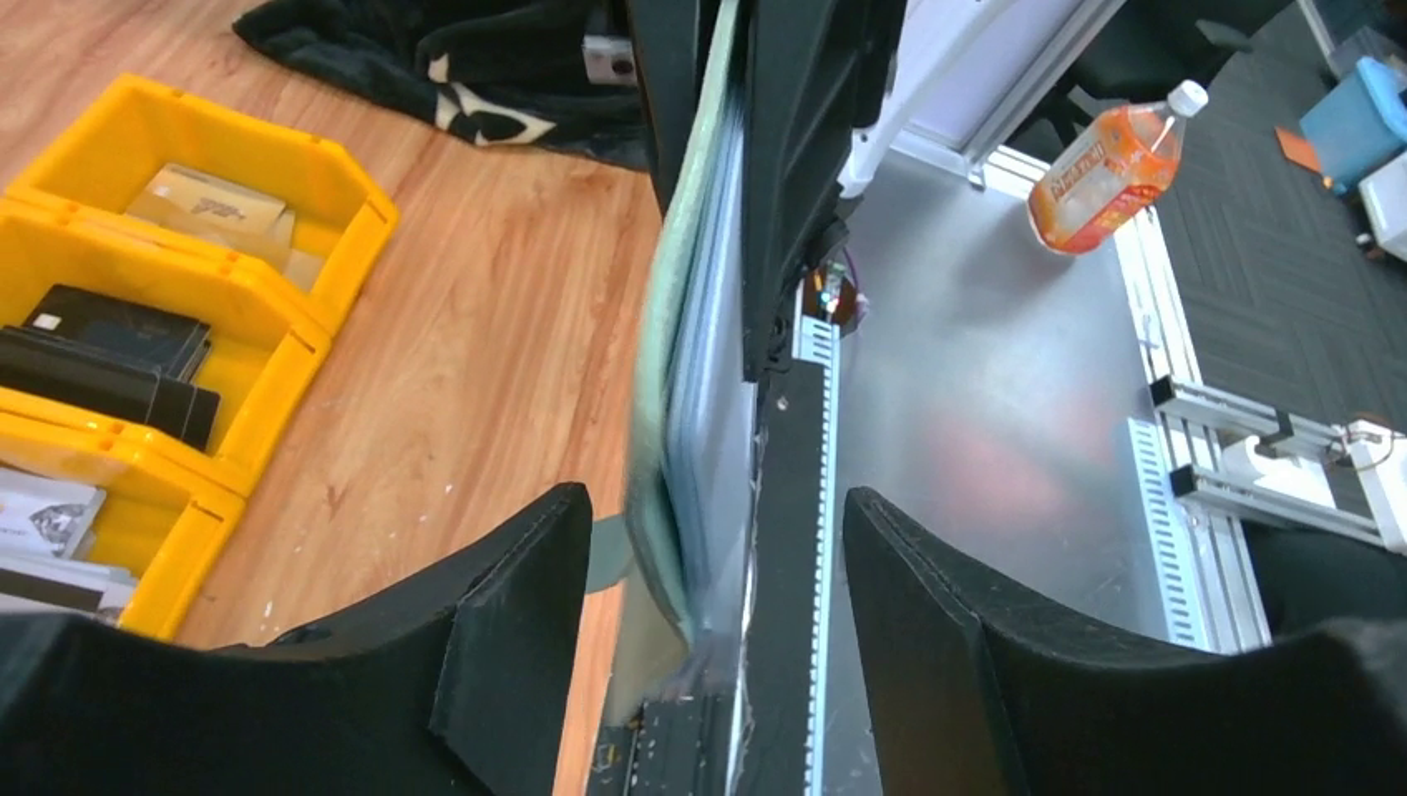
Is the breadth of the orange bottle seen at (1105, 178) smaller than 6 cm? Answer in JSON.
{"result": false}

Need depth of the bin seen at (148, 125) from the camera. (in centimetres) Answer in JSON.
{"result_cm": 48.9}

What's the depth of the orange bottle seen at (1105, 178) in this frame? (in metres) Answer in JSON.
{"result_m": 0.749}

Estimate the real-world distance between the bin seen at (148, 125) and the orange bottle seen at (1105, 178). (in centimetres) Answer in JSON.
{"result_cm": 84.5}

